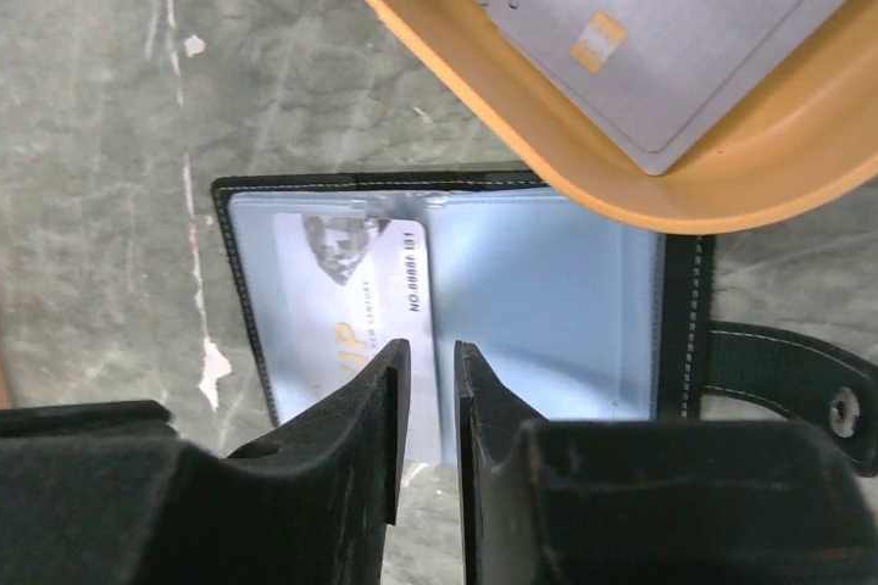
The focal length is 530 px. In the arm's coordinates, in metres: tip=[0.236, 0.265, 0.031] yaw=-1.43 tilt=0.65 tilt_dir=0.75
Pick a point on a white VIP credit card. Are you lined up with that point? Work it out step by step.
White VIP credit card: pixel (350, 258)
Where the gripper would land if lowered straight down: (455, 333)
Gap right in the picture ≈ -0.036 m
Gap up in the picture ≈ 0.020 m
Picture right, in the arm's axes = (cos(yaw), sin(yaw)) = (cos(-1.43), sin(-1.43)) = (0.140, -0.990)
Picture up, in the arm's axes = (-sin(yaw), cos(yaw)) = (0.990, 0.140)
Move = gap right · picture right + gap up · picture up = -0.036 · (0.140, -0.990) + 0.020 · (0.990, 0.140) = (0.015, 0.038) m
Target = tip + move = (0.236, 0.265) + (0.015, 0.038) = (0.251, 0.303) m
Length of the move = √(0.015² + 0.038²) = 0.041 m
Lined up (within 0.02 m)? 0.041 ≥ 0.02, so no
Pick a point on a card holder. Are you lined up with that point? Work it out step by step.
Card holder: pixel (573, 291)
Where the gripper would land if lowered straight down: (455, 333)
Gap right in the picture ≈ 0.035 m
Gap up in the picture ≈ 0.018 m
Picture right, in the arm's axes = (cos(yaw), sin(yaw)) = (cos(-1.43), sin(-1.43)) = (0.140, -0.990)
Picture up, in the arm's axes = (-sin(yaw), cos(yaw)) = (0.990, 0.140)
Move = gap right · picture right + gap up · picture up = 0.035 · (0.140, -0.990) + 0.018 · (0.990, 0.140) = (0.023, -0.032) m
Target = tip + move = (0.236, 0.265) + (0.023, -0.032) = (0.259, 0.233) m
Length of the move = √(0.023² + (-0.032)²) = 0.039 m
Lined up (within 0.02 m)? 0.039 ≥ 0.02, so no
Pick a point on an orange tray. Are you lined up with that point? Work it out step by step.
Orange tray: pixel (857, 98)
Where the gripper would land if lowered straight down: (455, 333)
Gap right in the picture ≈ 0.088 m
Gap up in the picture ≈ 0.068 m
Picture right, in the arm's axes = (cos(yaw), sin(yaw)) = (cos(-1.43), sin(-1.43)) = (0.140, -0.990)
Picture up, in the arm's axes = (-sin(yaw), cos(yaw)) = (0.990, 0.140)
Move = gap right · picture right + gap up · picture up = 0.088 · (0.140, -0.990) + 0.068 · (0.990, 0.140) = (0.080, -0.078) m
Target = tip + move = (0.236, 0.265) + (0.080, -0.078) = (0.316, 0.187) m
Length of the move = √(0.080² + (-0.078)²) = 0.112 m
Lined up (within 0.02 m)? 0.112 ≥ 0.02, so no
